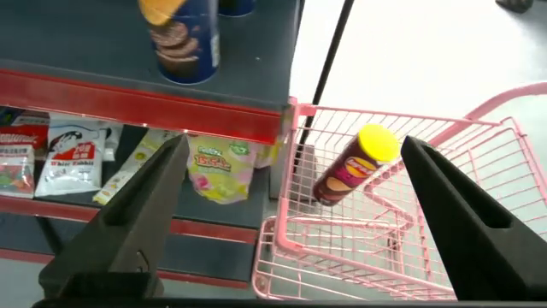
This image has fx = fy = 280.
How far is the yellow lid seen at (379, 143) from where the picture was taken?
Answer: 43.9 cm
How do the spot at (265, 109) and the spot at (320, 15) compare, which is closer to the camera?
Answer: the spot at (265, 109)
For this image, is the spot at (24, 144) less than 50 cm away from the camera? Reply YES or NO.
Answer: NO
Is the spot at (380, 33) nearer than 90 cm to the camera or not? Reply YES or NO.
Answer: NO
Which has the lower depth value, the spot at (27, 249) or the spot at (222, 215)?
Answer: the spot at (222, 215)
What's the depth of the spot at (351, 161) in this frame?
Answer: 46.5 cm
What's the as-the-crow-flies distance from the spot at (24, 144) to the yellow lid seen at (379, 143)?
Answer: 75.8 cm
